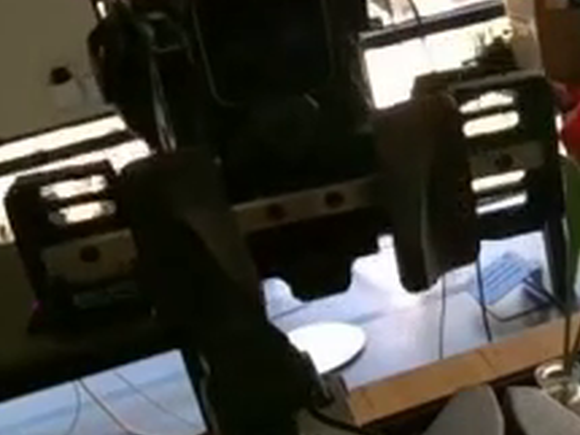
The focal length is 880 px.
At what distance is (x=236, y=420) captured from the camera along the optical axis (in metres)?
0.73

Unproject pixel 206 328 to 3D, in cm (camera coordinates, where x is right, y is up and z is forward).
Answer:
(-2.5, -3.5, 27.8)

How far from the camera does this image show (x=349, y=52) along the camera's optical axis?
12.15 inches

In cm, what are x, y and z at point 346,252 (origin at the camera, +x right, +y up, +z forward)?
(2.1, -1.3, 30.9)

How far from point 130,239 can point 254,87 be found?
0.212 ft

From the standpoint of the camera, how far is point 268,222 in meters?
0.30

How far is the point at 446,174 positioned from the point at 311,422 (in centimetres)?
59.6

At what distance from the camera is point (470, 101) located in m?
0.29

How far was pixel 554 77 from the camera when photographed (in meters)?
2.40

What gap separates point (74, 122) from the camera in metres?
3.35

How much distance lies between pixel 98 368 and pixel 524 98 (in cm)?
92.5

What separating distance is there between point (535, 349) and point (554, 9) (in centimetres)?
171.6

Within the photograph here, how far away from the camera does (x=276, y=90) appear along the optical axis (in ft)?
1.00

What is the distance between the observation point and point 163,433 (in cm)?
273.5

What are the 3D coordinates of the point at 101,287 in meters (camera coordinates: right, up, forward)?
(-0.060, -0.024, 0.301)

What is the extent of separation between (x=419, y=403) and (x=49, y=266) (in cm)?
61.3

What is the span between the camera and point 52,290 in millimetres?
299

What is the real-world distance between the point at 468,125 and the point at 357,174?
0.04 m
